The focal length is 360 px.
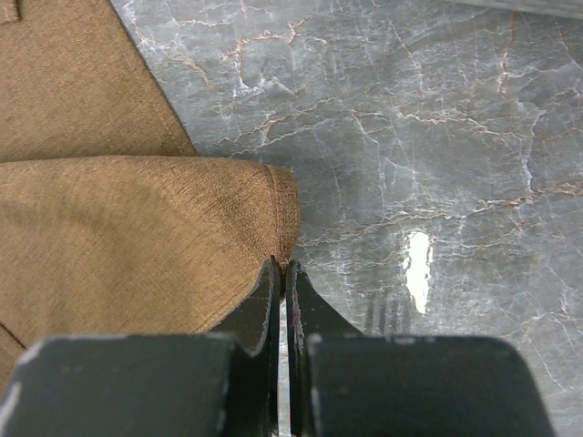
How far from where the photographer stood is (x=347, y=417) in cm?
3.0

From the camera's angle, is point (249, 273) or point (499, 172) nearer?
point (499, 172)

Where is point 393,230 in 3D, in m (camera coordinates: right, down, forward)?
(0.056, 0.006, 0.191)

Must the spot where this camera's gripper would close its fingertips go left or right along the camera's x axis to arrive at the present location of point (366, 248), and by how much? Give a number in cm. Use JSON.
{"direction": "right", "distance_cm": 4.4}

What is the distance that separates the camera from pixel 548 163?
171 mm

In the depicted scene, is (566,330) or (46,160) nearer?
(566,330)

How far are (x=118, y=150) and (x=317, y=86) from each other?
13.1cm

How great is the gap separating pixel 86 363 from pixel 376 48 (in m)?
0.19

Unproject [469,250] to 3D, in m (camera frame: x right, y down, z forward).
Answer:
(0.093, 0.016, 0.184)

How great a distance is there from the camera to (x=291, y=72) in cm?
19.5

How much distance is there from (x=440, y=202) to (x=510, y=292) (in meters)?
0.06

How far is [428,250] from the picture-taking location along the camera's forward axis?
0.617 feet

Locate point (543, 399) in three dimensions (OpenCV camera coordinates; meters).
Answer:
(0.131, 0.093, 0.183)

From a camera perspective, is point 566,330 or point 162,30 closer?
point 566,330

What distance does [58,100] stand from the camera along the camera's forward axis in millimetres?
229

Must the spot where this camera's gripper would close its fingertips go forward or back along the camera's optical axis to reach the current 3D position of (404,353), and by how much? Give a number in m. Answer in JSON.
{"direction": "back", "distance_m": 0.116}

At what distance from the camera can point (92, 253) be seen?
235mm

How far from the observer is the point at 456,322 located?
7.42 inches

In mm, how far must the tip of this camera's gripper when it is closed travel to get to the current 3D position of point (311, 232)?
56

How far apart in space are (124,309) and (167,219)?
75mm

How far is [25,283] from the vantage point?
0.25m

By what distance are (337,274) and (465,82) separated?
0.390 feet

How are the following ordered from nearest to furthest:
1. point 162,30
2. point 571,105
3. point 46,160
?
point 571,105, point 162,30, point 46,160

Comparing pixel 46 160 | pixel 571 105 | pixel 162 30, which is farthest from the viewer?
pixel 46 160

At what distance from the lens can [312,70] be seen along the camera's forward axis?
0.19 meters

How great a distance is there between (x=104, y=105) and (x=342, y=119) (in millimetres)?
150

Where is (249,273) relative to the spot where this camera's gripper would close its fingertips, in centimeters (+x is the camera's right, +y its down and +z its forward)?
(-2.1, 1.0, 5.6)
